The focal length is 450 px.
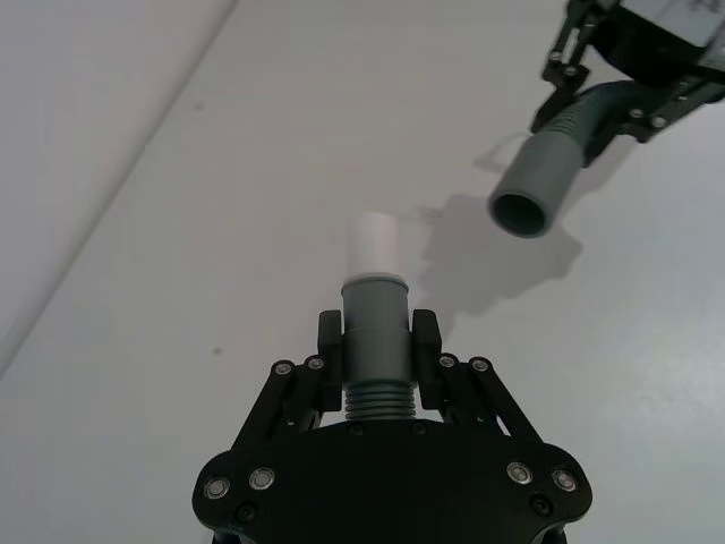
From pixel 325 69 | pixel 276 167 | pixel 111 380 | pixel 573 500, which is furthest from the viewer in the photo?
pixel 325 69

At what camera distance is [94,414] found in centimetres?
29.1

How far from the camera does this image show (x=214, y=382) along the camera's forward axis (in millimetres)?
295

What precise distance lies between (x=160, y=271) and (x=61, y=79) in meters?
0.201

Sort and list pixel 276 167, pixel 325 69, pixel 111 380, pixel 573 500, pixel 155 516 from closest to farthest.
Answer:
pixel 573 500, pixel 155 516, pixel 111 380, pixel 276 167, pixel 325 69

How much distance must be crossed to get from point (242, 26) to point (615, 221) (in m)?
0.477

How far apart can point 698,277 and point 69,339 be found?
0.428 m

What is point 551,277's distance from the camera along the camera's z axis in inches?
11.72

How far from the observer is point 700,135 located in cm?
32.4

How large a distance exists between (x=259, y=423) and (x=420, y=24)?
474 millimetres

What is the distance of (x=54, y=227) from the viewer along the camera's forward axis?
0.387 meters

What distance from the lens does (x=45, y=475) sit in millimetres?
274

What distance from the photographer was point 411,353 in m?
0.162

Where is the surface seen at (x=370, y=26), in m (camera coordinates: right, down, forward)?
(0.011, -0.274, 0.492)

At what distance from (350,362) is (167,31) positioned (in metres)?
0.498

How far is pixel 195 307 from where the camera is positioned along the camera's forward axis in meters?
0.328

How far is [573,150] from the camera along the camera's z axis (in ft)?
0.642

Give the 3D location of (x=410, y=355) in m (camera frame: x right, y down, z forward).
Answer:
(0.018, 0.029, 0.161)

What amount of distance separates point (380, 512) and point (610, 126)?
0.193 m

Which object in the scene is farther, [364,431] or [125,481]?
[125,481]

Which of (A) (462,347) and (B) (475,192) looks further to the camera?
(B) (475,192)

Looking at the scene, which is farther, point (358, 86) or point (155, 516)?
point (358, 86)

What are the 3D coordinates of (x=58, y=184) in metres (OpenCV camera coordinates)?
(-0.268, -0.079, 0.390)
